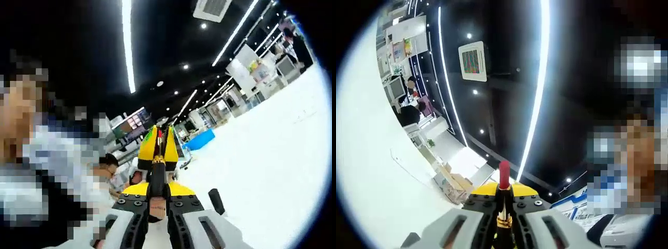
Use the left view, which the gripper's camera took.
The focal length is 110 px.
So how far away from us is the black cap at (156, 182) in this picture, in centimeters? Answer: 10.2 centimeters.
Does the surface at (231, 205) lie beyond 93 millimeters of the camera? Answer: Yes.
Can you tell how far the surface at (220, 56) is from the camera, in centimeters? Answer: 347.6 centimeters.
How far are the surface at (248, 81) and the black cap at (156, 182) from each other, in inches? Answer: 219.9 inches.
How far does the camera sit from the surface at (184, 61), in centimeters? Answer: 330.9 centimeters.
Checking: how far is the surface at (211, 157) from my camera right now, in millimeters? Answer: 489 millimeters.
